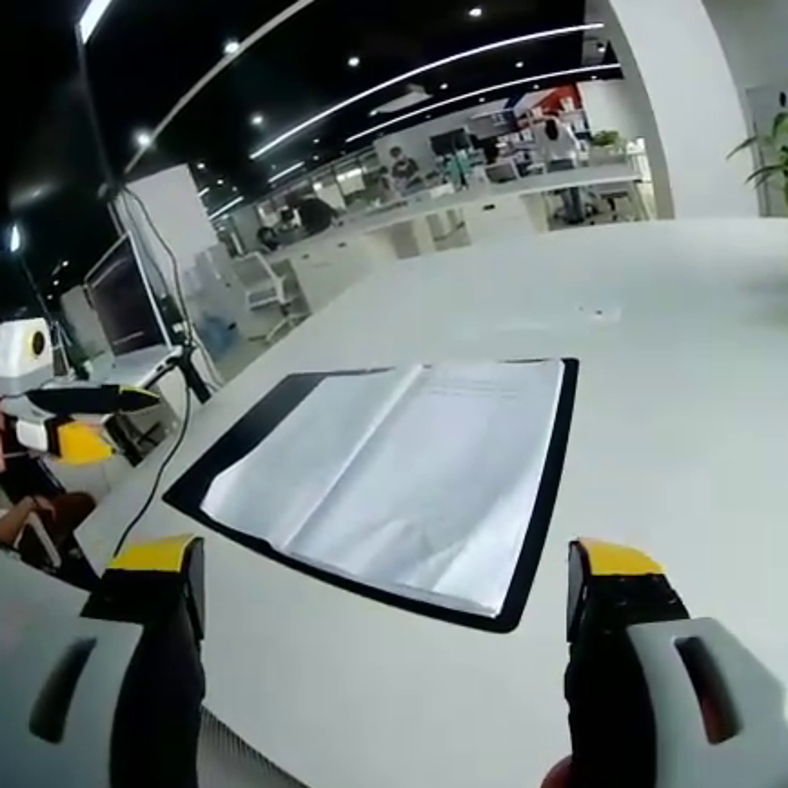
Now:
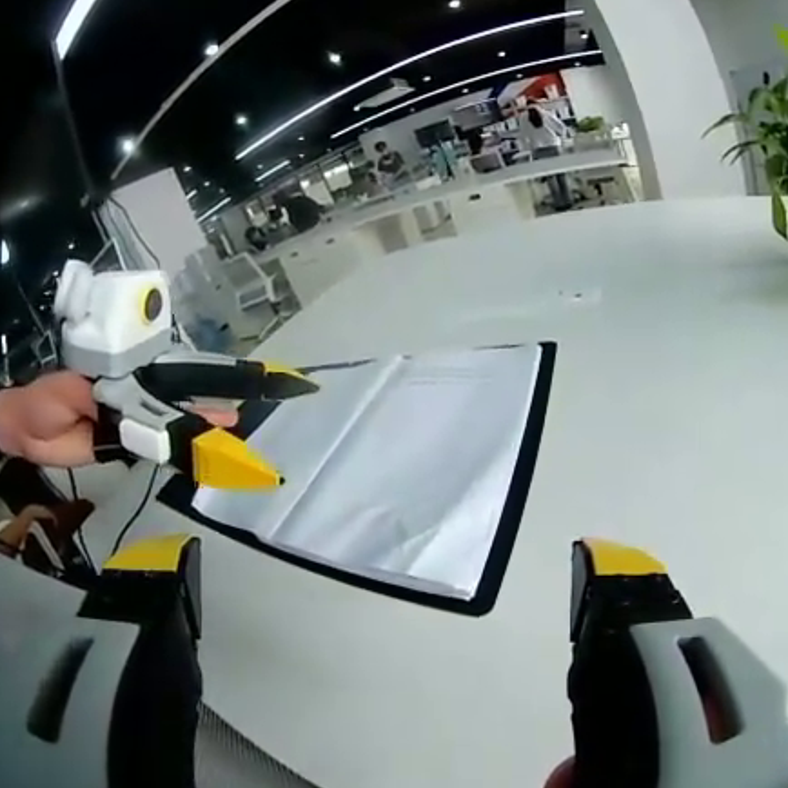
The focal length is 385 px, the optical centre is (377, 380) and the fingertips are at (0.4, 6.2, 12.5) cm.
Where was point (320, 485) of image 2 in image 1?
[338, 495]
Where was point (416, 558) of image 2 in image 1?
[442, 574]
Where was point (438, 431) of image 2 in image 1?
[461, 444]
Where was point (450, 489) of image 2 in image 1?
[475, 504]
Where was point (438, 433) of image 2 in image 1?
[461, 446]
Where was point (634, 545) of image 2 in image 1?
[632, 546]
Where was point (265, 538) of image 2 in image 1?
[280, 547]
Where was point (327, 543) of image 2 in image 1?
[348, 556]
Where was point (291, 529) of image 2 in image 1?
[308, 539]
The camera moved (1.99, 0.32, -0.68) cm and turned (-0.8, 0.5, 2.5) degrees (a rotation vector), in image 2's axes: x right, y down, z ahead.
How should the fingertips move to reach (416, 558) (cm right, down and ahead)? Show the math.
Match in image 1: (442, 574)
Lens distortion: too large to triangulate
Estimated depth: about 23.8 cm
Right of the camera: about 2.6 cm
Down from the camera: about 11.9 cm
From the fingertips = (right, down, depth) - fingertips = (2.6, 11.9, 23.8) - (0.4, 6.2, 12.5) = (2.2, 5.7, 11.3) cm
Would the fingertips close on that exact spot? no
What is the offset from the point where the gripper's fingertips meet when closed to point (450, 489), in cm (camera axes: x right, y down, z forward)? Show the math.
Match in image 1: (475, 504)
Lens distortion: too large to triangulate
Estimated depth: about 28.6 cm
Right of the camera: about 5.6 cm
Down from the camera: about 8.4 cm
From the fingertips = (right, down, depth) - fingertips = (5.6, 8.4, 28.6) - (0.4, 6.2, 12.5) = (5.2, 2.2, 16.1) cm
Would the fingertips close on that exact spot? no
